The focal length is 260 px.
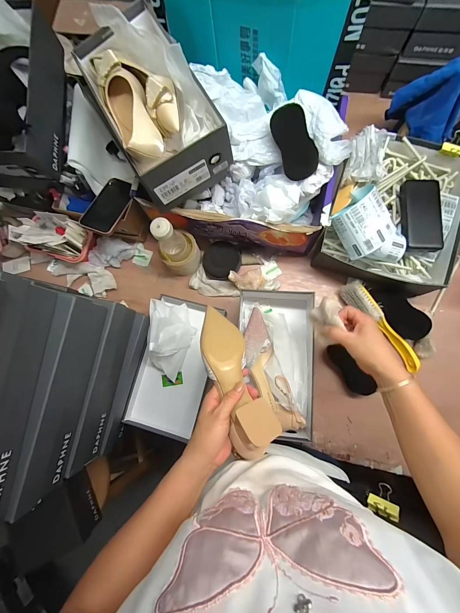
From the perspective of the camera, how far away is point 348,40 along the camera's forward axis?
437 mm

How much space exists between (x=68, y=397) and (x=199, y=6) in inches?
26.81

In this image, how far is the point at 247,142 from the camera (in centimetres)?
51.5

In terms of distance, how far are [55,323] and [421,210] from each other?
71.7cm

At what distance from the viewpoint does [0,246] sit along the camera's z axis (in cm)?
69.0

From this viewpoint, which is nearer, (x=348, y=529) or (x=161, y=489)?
(x=348, y=529)

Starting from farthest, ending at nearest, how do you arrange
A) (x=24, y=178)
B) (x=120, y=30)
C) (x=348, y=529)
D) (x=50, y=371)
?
(x=24, y=178)
(x=120, y=30)
(x=50, y=371)
(x=348, y=529)

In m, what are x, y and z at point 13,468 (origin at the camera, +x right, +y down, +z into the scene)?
(-0.277, 0.208, 0.335)

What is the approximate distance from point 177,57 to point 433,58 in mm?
613

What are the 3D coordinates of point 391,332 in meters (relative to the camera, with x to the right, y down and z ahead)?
(0.356, 0.058, 0.577)

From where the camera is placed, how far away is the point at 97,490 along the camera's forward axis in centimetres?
67.6

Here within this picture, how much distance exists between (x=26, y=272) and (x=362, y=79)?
3.361ft

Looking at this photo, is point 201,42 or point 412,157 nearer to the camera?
point 201,42

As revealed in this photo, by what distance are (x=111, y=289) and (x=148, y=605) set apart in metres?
0.595

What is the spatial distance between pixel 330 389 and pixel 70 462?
51.8cm

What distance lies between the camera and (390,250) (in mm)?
538

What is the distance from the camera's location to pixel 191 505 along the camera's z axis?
0.337 metres

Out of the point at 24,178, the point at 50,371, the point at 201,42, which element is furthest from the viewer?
the point at 24,178

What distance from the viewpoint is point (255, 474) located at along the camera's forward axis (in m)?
0.352

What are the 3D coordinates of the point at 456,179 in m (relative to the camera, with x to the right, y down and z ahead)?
(0.515, -0.288, 0.595)

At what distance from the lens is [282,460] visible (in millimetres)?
382

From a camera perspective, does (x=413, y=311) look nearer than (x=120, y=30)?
No

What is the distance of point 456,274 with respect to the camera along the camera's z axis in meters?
0.609
